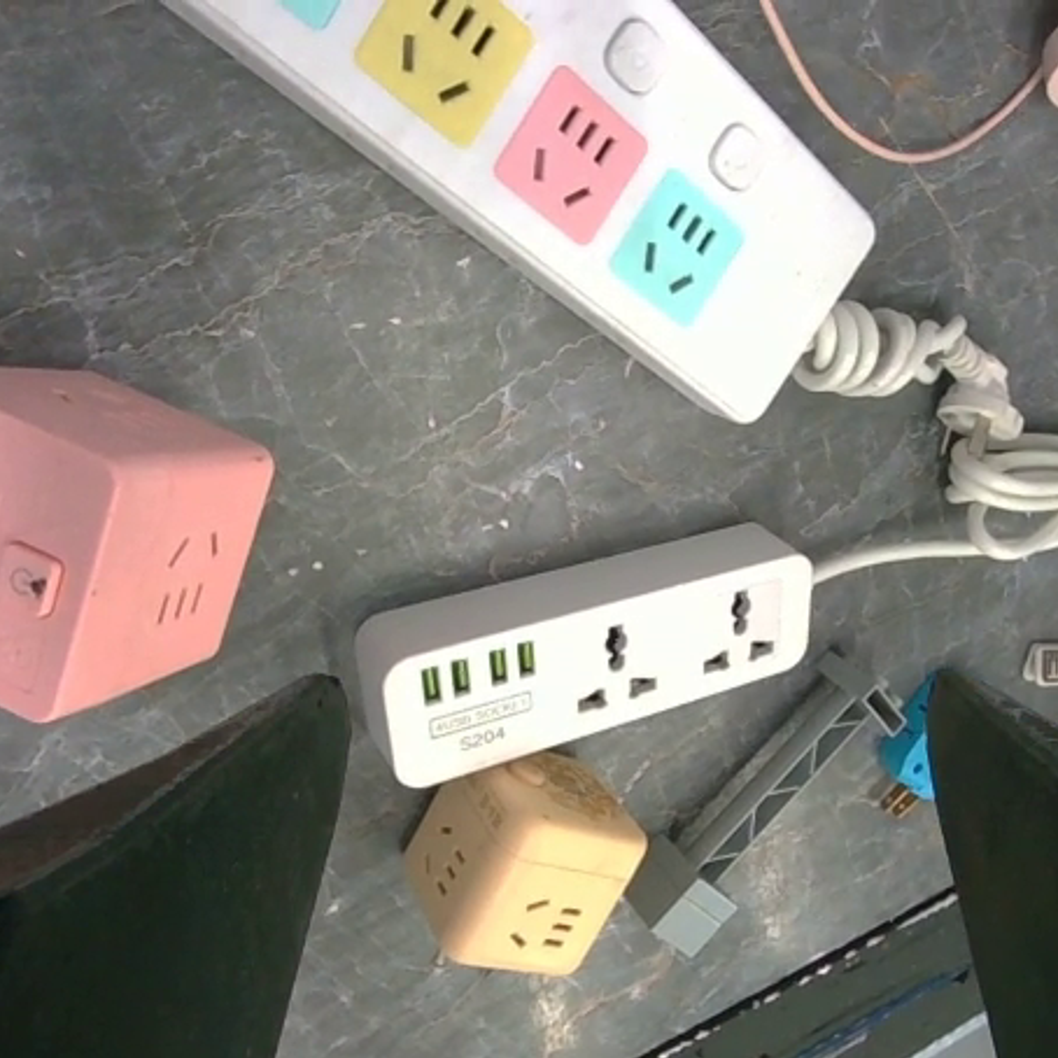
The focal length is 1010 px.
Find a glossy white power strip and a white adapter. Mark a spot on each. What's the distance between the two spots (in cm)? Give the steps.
Glossy white power strip: pixel (707, 269), depth ≈ 29.8 cm
White adapter: pixel (516, 665), depth ≈ 31.9 cm
Difference across the image ≈ 13.3 cm
Depth difference = 31.9 - 29.8 = 2.1 cm
Distance = sqrt(difference across the image^2 + depth difference^2) = sqrt(13.3^2 + 2.1^2) = 13.5 cm
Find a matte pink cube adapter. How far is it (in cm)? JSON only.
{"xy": [50, 511], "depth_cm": 19.7}
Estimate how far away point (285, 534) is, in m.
0.298
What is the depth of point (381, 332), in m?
0.290
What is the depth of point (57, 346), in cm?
25.1
